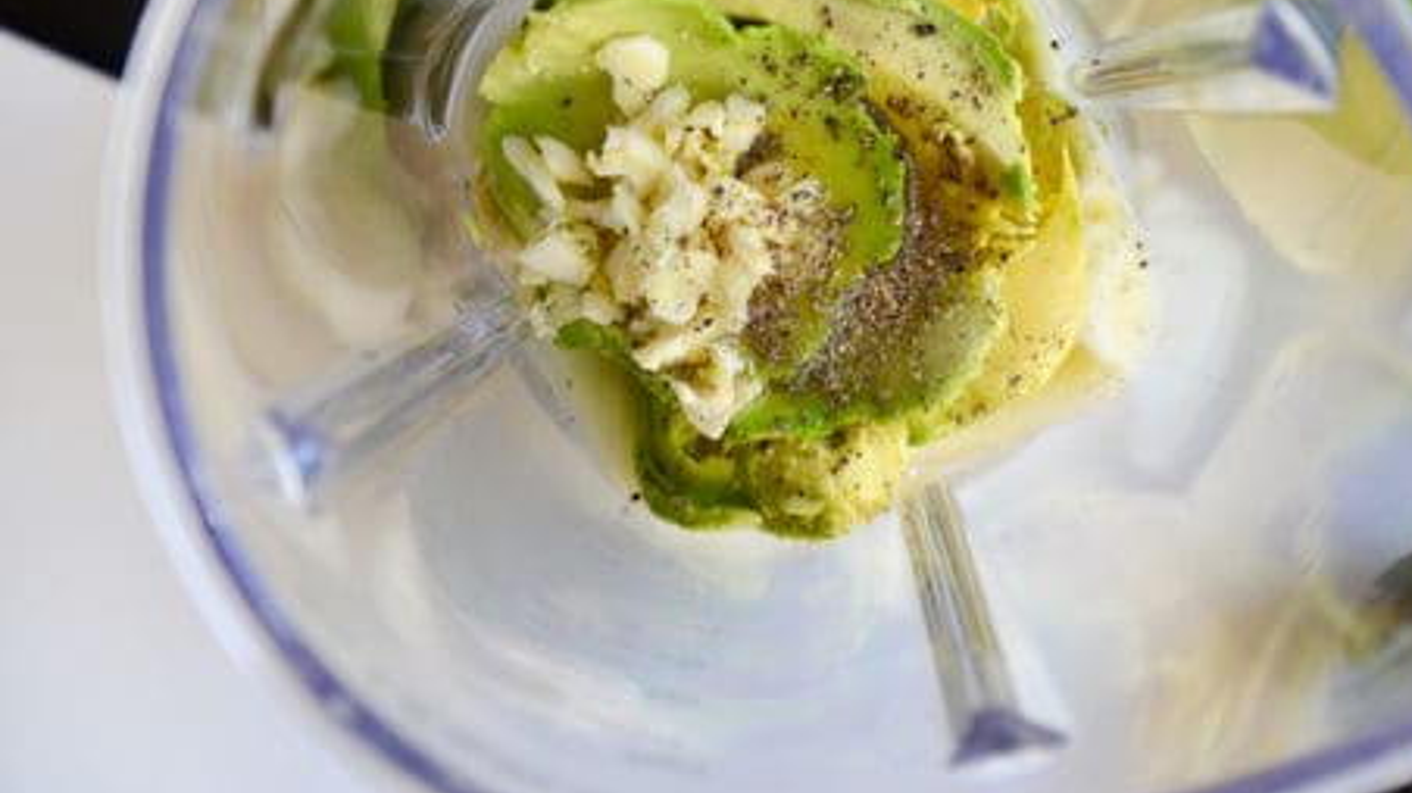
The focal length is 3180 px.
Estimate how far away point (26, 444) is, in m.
0.552
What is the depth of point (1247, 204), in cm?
50.6
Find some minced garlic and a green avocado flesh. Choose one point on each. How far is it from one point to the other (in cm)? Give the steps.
Minced garlic: pixel (663, 229), depth ≈ 49.3 cm
Green avocado flesh: pixel (879, 157), depth ≈ 50.5 cm
Gap across the image ≈ 3.5 cm
Depth gap = 50.5 − 49.3 = 1.2 cm
Total distance = √(gap across the image² + depth gap²) = √(3.5² + 1.2²) = 3.7 cm
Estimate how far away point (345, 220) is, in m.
0.495
